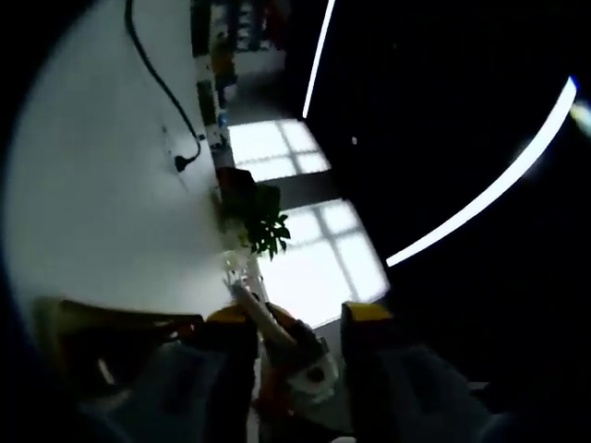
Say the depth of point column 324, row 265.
Roughly 2.84 metres.
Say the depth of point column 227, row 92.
Roughly 2.62 metres.
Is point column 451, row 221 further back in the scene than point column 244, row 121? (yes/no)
No.
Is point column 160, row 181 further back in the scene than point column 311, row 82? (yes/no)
No.
